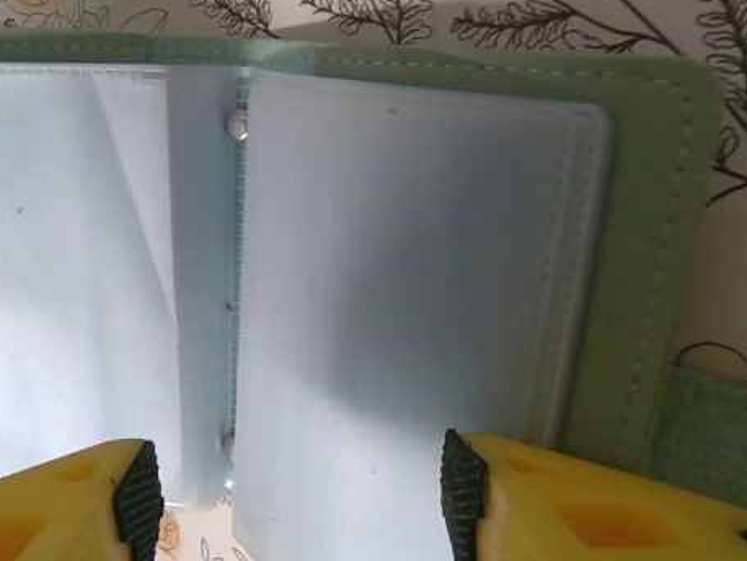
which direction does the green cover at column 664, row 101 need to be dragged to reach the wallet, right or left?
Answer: left
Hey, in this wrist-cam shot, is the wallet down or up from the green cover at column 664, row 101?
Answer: down
